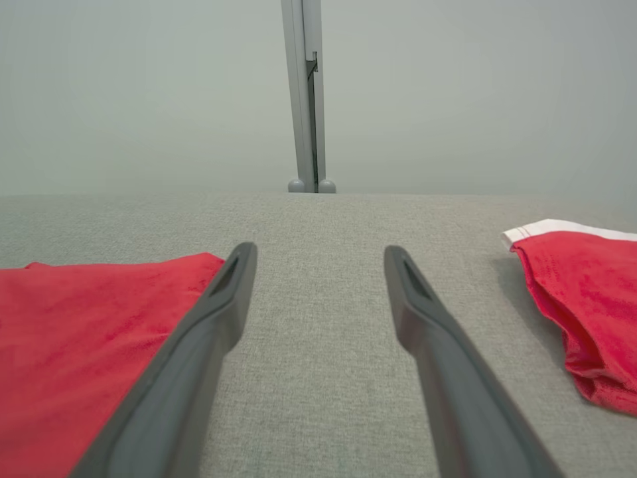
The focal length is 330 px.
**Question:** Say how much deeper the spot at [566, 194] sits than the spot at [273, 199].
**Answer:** 22.1 cm

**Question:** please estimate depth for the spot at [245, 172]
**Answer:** 75.6 cm

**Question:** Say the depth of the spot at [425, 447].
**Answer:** 18.1 cm

